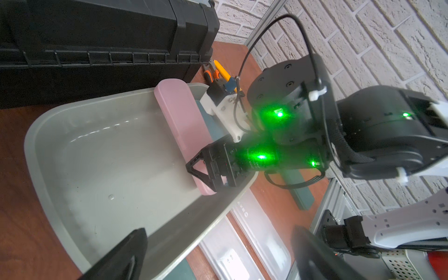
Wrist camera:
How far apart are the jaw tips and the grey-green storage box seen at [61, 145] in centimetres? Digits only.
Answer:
27.5
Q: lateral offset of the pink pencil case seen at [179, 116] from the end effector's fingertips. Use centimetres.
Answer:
left: 7.8
